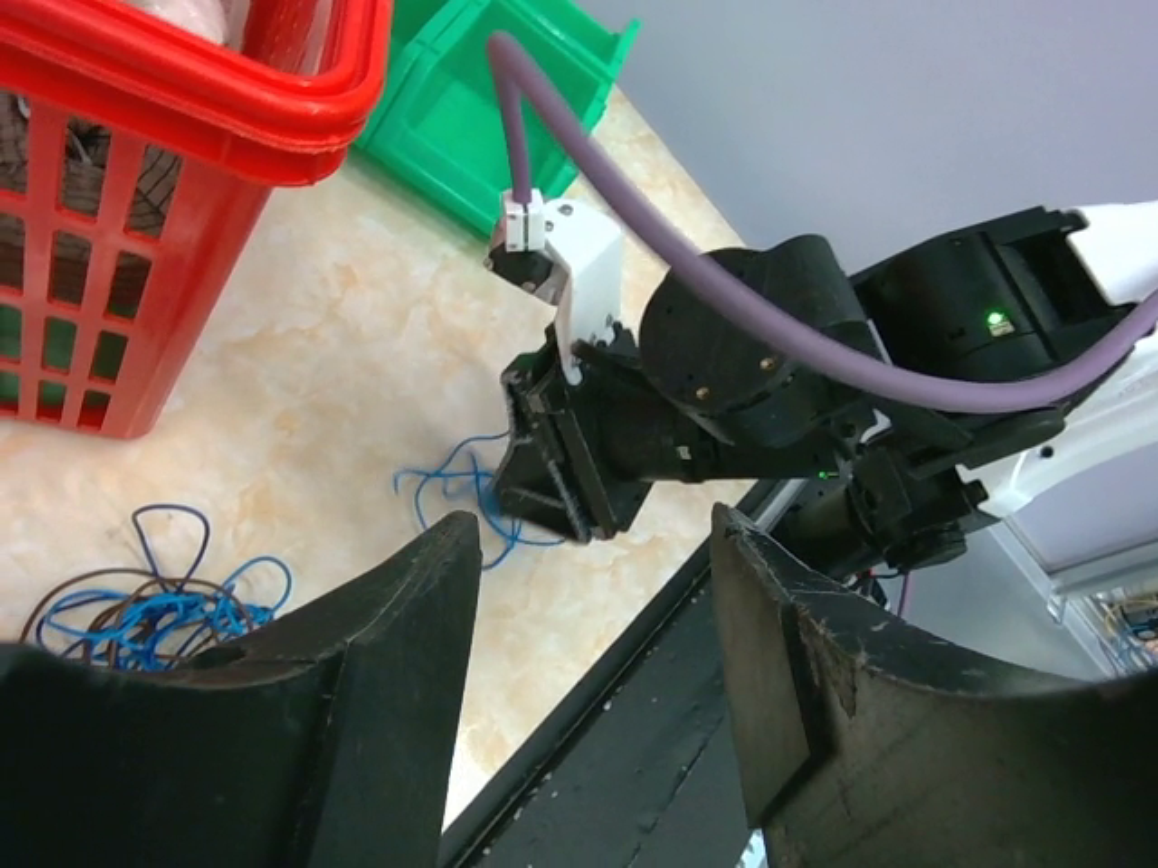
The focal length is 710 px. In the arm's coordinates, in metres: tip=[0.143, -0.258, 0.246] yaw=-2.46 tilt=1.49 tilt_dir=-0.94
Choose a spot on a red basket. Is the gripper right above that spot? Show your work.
Red basket: at (105, 293)
Where the gripper would land: (315, 731)
Gap right in the image ≈ -0.118 m
Gap up in the image ≈ 0.089 m
Image right, in the arm's axes = (cos(yaw), sin(yaw)) = (cos(-2.46), sin(-2.46)) = (-0.777, -0.630)
Image up, in the arm's axes = (-sin(yaw), cos(yaw)) = (0.630, -0.777)
Move = gap right * image right + gap up * image up = -0.118 * (-0.777, -0.630) + 0.089 * (0.630, -0.777) = (0.148, 0.005) m
Goal = tip + move = (0.143, -0.258) + (0.148, 0.005) = (0.291, -0.253) m
Length of the move = sqrt(0.148^2 + 0.005^2) = 0.148 m
Lined up (within 0.02 m)? 0.148 >= 0.02, so no
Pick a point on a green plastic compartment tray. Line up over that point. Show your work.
Green plastic compartment tray: at (431, 82)
Where the gripper would land: (315, 731)
Gap right in the image ≈ -0.030 m, after correcting for the viewing angle (in raw pixels, the point is right of the landing spot)
Gap up in the image ≈ 0.406 m
Image right, in the arm's axes = (cos(yaw), sin(yaw)) = (cos(-2.46), sin(-2.46)) = (-0.777, -0.630)
Image up, in the arm's axes = (-sin(yaw), cos(yaw)) = (0.630, -0.777)
Move = gap right * image right + gap up * image up = -0.030 * (-0.777, -0.630) + 0.406 * (0.630, -0.777) = (0.279, -0.297) m
Goal = tip + move = (0.143, -0.258) + (0.279, -0.297) = (0.422, -0.555) m
Length of the move = sqrt(0.279^2 + (-0.297)^2) = 0.407 m
Lined up before the move (within 0.02 m)? 0.407 >= 0.02, so no
